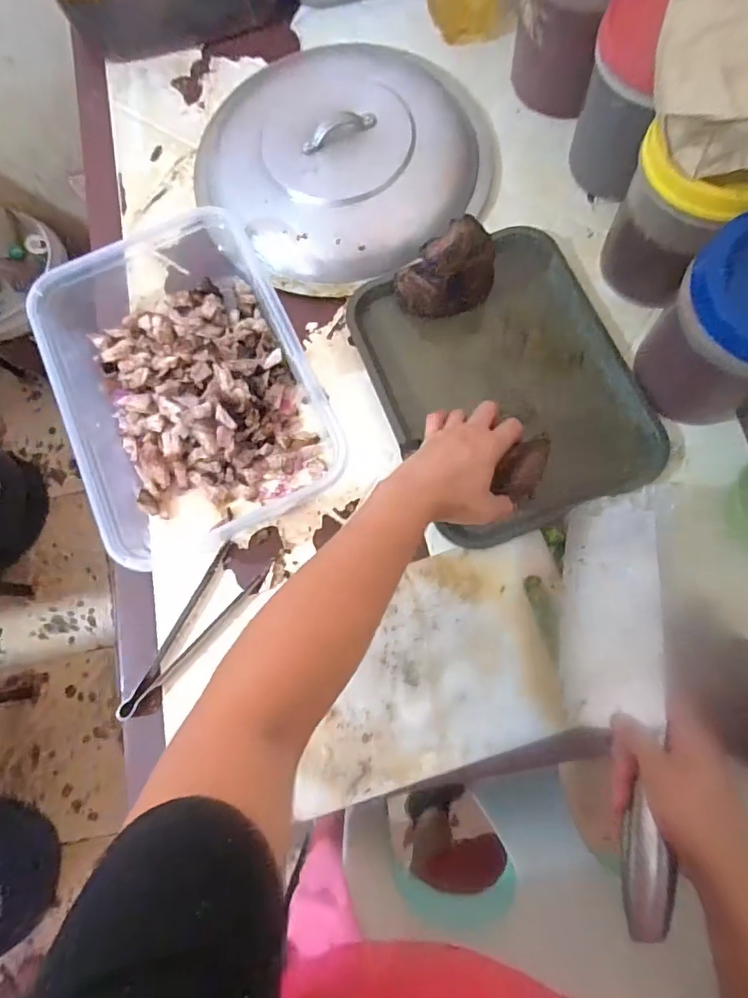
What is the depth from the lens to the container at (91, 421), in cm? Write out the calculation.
Opposite edges: (129, 237), (249, 530)
Actual span parallel to the image plane ~ 35.3 cm
Apparent span = sqrt((249 - 129)**2 + (530 - 237)**2) = 317 px
Focal length ~ 520 px
Depth = focal length * actual span / apparent span = 520 * 35.3 / 317 = 57.9 cm
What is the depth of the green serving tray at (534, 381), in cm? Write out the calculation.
Opposite edges: (499, 230), (615, 496)
Actual span parallel to the image plane ~ 31.9 cm
Apparent span = sqrt((615 - 499)**2 + (496 - 230)**2) = 290 px
Depth = focal length * actual span / apparent span = 520 * 31.9 / 290 = 57.2 cm
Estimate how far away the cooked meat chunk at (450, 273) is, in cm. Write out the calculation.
Opposite edges: (403, 311), (491, 235)
Actual span parallel to the image plane ~ 12.8 cm
Apparent span = sqrt((491 - 403)**2 + (311 - 235)**2) = 116 px
Depth = focal length * actual span / apparent span = 520 * 12.8 / 116 = 57.4 cm
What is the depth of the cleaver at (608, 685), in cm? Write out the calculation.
Opposite edges: (622, 495), (634, 940)
Actual span parallel to the image plane ~ 35.8 cm
Apparent span = sqrt((634 - 622)**2 + (940 - 495)**2) = 445 px
Depth = focal length * actual span / apparent span = 520 * 35.8 / 445 = 41.8 cm
